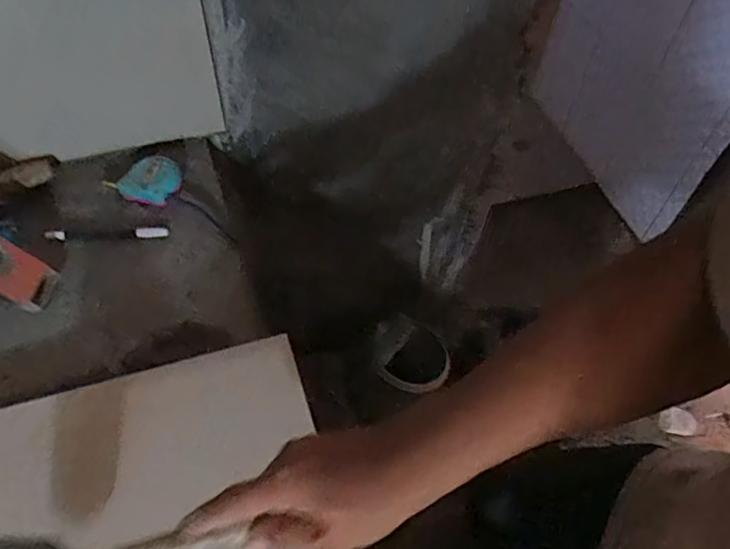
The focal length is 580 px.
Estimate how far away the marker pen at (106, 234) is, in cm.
71.1
